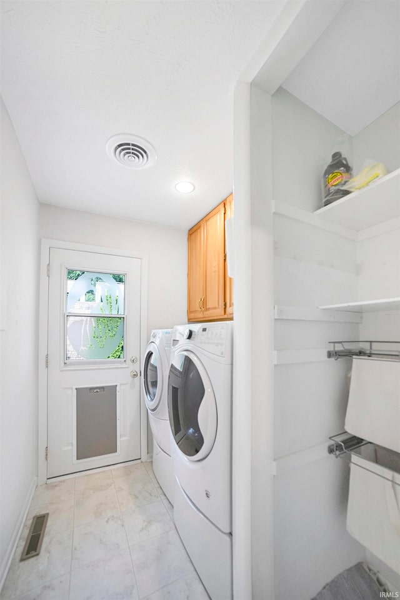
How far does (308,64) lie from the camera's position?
1.05m

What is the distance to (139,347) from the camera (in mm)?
2498

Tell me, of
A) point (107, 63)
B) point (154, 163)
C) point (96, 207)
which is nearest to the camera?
point (107, 63)

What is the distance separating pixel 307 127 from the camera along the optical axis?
1.23m

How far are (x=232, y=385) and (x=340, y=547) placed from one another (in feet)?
2.95

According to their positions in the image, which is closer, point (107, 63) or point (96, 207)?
point (107, 63)

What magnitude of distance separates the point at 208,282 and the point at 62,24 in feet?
5.64

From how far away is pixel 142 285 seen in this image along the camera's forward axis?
2557mm

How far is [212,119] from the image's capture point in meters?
1.33

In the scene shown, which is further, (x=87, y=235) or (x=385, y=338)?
(x=87, y=235)

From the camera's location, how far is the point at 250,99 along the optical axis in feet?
3.44

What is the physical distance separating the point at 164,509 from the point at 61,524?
2.12ft

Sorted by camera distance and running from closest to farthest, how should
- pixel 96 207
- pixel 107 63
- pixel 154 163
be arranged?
pixel 107 63 → pixel 154 163 → pixel 96 207

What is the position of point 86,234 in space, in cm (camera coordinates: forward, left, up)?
(240, 105, 61)

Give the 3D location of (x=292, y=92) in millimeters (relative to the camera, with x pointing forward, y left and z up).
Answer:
(1176, -420, 943)

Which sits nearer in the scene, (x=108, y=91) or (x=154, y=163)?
(x=108, y=91)

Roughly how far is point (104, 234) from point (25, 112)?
1.22 m

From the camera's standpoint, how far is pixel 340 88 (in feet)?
3.76

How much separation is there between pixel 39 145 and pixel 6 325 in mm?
1070

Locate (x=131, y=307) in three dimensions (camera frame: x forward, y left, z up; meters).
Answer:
(2.49, 0.66, -0.07)

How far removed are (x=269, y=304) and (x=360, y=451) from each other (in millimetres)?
822

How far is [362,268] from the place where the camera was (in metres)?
1.29

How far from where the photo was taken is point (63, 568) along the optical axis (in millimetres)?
1329
